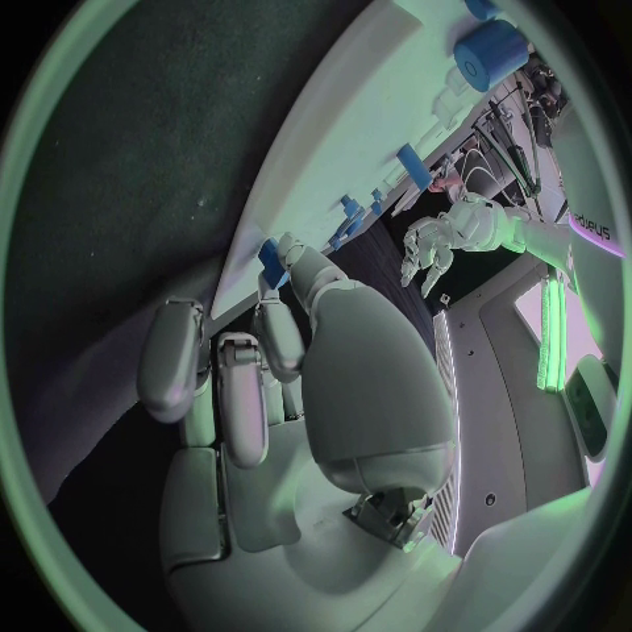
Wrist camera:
Question: Which has the larger depth value, the spot at pixel [167, 267] or the spot at pixel [346, 190]?
Answer: The spot at pixel [346, 190]

Question: Between the spot at pixel [358, 150] and the spot at pixel [461, 399], which is nearer the lens?
Answer: The spot at pixel [358, 150]

Question: Report the depth value at the spot at pixel [177, 223]. Give it in metres.
Answer: 0.058 meters

Question: The spot at pixel [321, 244] or the spot at pixel [287, 211], farther from camera?
Answer: The spot at pixel [321, 244]

Question: Give me the direct distance from the spot at pixel [358, 150] to the spot at pixel [177, 223]. Give it in metres.
Answer: 0.100 meters

Question: What is the true 3D distance from the spot at pixel [167, 267] to the spot at pixel [321, 244], in metres?
Answer: 0.248 meters

